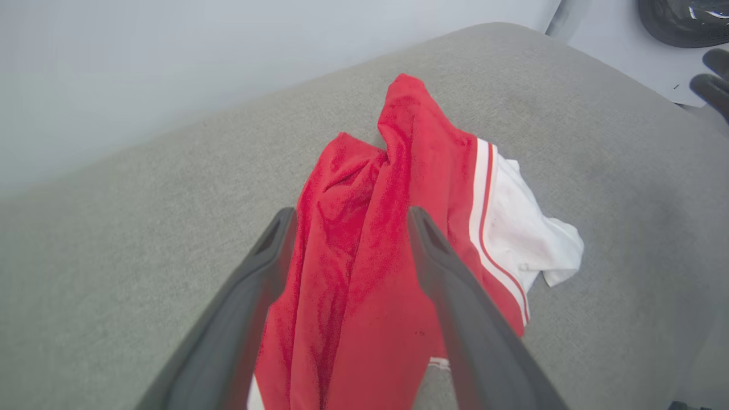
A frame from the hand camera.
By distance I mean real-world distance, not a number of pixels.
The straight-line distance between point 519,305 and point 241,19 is 21.3 inches.
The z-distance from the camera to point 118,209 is 10.4 inches.
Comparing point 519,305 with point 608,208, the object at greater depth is point 608,208.
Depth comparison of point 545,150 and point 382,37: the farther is point 382,37.
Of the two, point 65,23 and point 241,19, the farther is point 241,19.
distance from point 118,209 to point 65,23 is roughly 11.3 inches
